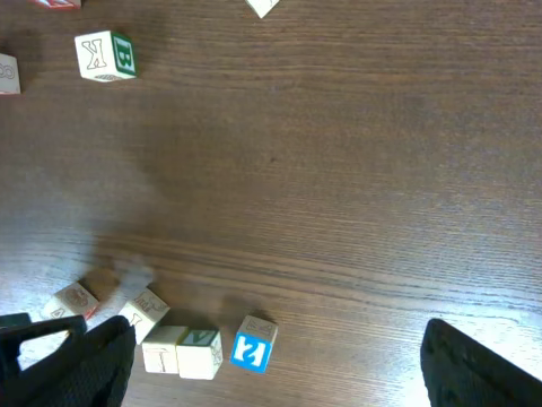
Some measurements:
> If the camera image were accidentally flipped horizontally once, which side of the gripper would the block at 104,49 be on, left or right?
Right.
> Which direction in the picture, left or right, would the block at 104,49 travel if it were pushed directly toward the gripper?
Right.
